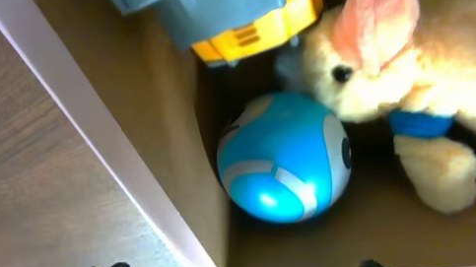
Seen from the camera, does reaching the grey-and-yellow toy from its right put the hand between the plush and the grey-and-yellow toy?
yes
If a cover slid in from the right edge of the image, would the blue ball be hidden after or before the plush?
after
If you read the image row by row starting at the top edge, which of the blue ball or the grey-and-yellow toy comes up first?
the grey-and-yellow toy
